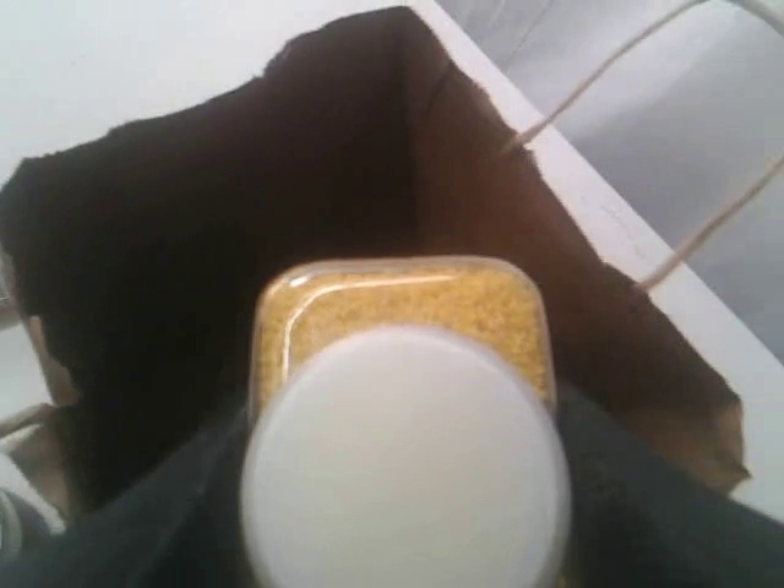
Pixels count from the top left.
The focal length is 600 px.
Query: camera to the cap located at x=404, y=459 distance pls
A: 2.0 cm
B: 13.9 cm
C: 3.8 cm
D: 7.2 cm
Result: D
